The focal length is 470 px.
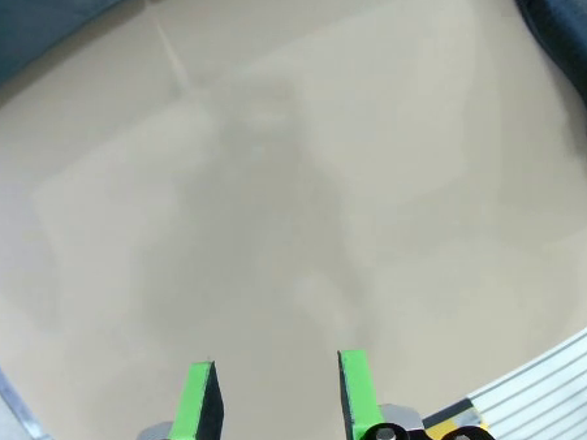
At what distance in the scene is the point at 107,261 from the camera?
1.107 feet

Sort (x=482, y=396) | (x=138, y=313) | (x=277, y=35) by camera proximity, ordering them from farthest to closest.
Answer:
(x=482, y=396)
(x=138, y=313)
(x=277, y=35)

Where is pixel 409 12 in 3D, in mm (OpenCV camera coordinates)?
(85, -152, 317)

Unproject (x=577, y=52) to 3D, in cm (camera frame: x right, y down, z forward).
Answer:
(20.6, -12.4, 28.7)

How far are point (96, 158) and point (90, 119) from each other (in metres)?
0.029

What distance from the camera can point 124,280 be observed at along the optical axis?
0.341 metres

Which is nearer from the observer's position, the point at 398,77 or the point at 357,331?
the point at 398,77

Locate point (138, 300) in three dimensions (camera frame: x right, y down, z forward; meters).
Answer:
(-0.118, 0.060, 0.345)

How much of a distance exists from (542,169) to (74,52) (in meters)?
0.370

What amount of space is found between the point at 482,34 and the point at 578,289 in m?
0.237

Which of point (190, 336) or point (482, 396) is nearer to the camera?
point (190, 336)

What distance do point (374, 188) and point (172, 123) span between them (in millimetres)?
152

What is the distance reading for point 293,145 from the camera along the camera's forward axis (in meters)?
0.331

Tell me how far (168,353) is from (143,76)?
212 mm

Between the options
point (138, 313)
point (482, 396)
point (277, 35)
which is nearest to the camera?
point (277, 35)

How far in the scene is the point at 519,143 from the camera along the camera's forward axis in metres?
0.342

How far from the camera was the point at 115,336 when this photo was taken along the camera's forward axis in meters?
0.349

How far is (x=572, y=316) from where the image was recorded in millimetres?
377

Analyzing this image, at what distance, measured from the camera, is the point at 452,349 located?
0.373m

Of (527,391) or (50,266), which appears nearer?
(50,266)

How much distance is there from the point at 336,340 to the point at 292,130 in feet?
0.540

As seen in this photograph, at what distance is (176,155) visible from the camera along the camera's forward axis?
12.85 inches

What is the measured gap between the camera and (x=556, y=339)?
38.1 cm
